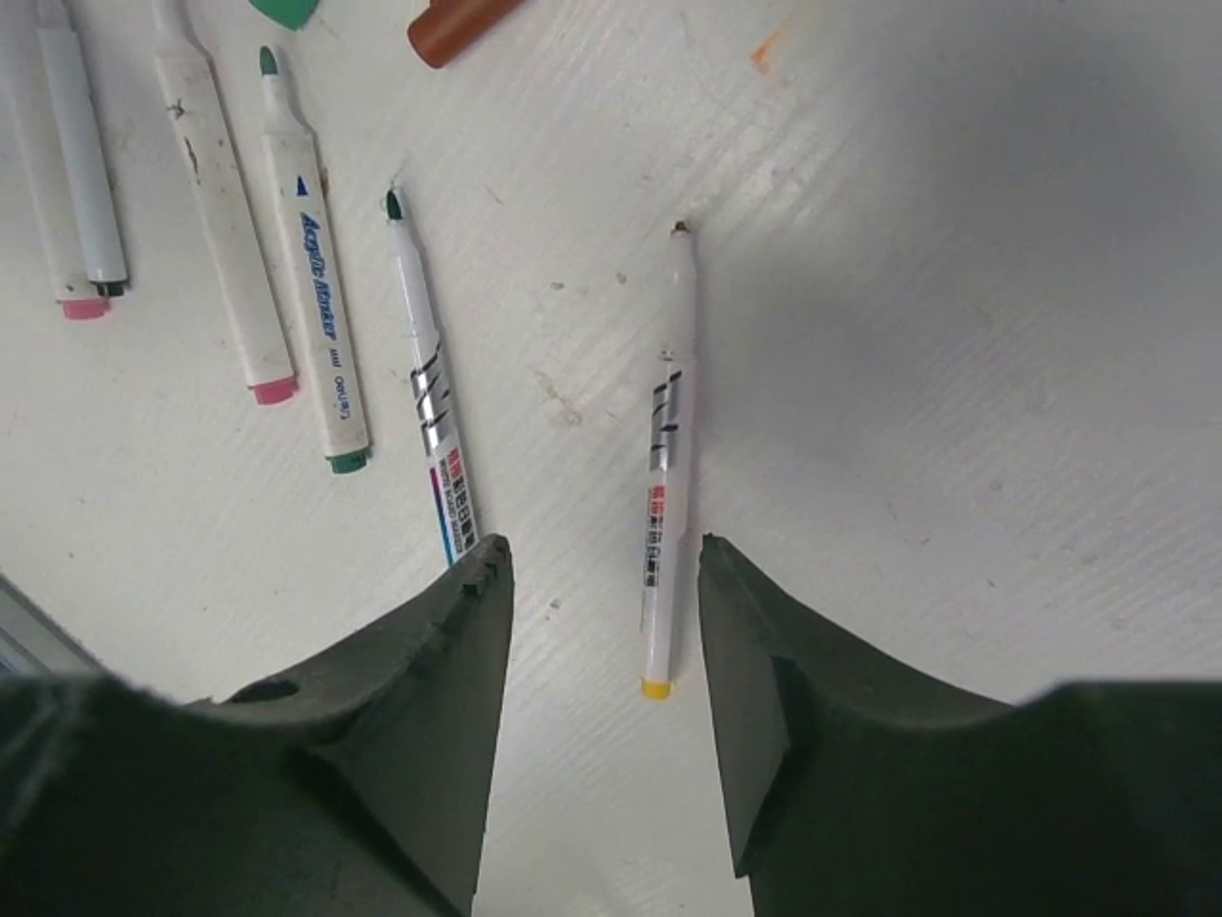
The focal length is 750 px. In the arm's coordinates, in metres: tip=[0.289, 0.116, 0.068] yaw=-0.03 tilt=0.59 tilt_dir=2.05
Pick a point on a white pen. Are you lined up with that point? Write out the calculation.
White pen: pixel (673, 428)
Where the gripper would land: (663, 471)
Error right in the picture: about 0.003 m
Error up in the picture: about 0.012 m
Picture right, in the arm's axes = (cos(yaw), sin(yaw)) = (cos(-0.03), sin(-0.03)) = (1.000, -0.030)
Picture up, in the arm's axes = (-sin(yaw), cos(yaw)) = (0.030, 1.000)
Move = error right * picture right + error up * picture up = 0.003 * (1.000, -0.030) + 0.012 * (0.030, 1.000) = (0.003, 0.012) m
New position = tip + move = (0.289, 0.116) + (0.003, 0.012) = (0.292, 0.128) m
Distance to move = sqrt(0.003^2 + 0.012^2) = 0.012 m
Lined up (within 0.02 m)? 0.012 < 0.02, so yes
